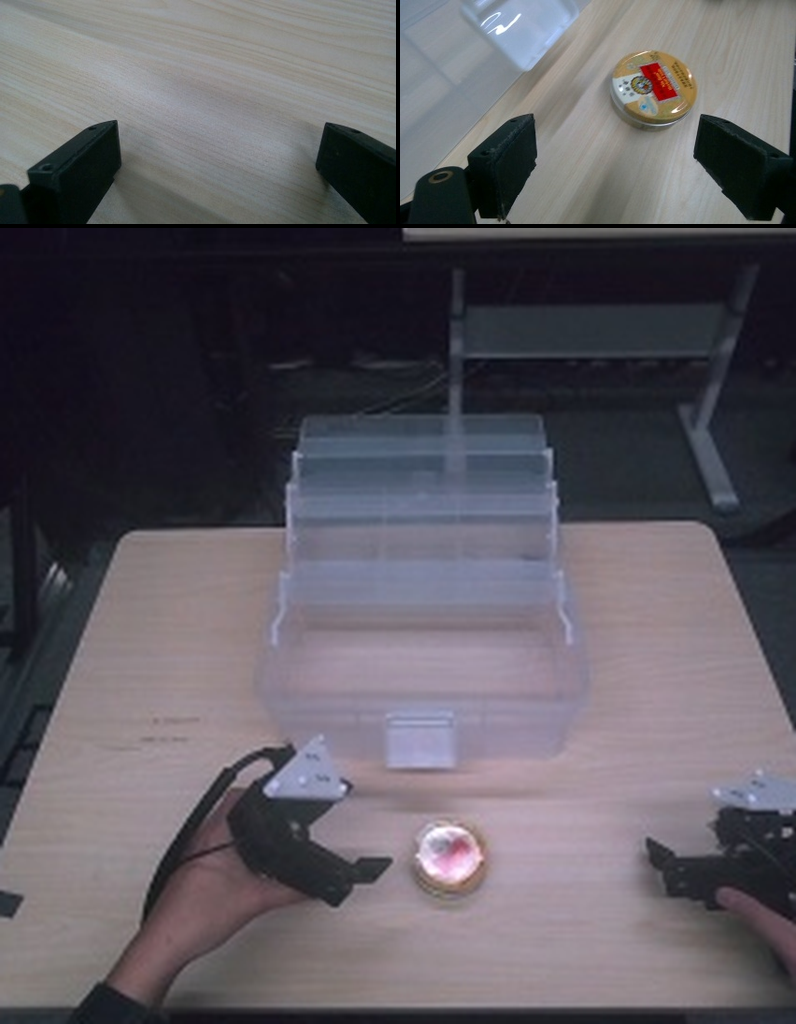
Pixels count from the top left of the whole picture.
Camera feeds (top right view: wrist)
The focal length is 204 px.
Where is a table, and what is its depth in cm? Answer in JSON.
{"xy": [587, 186], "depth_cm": 14.9}
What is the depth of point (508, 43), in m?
0.12
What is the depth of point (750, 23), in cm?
24.3
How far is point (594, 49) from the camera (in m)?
0.21
